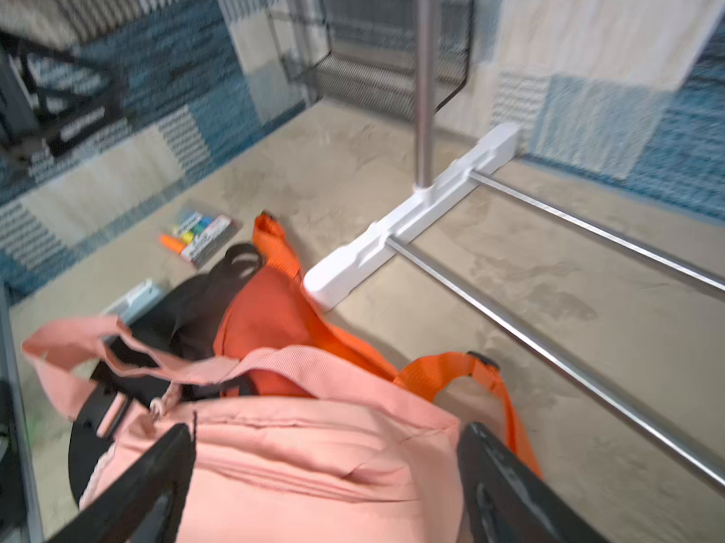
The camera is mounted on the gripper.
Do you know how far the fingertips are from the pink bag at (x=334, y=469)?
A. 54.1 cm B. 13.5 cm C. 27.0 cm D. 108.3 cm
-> B
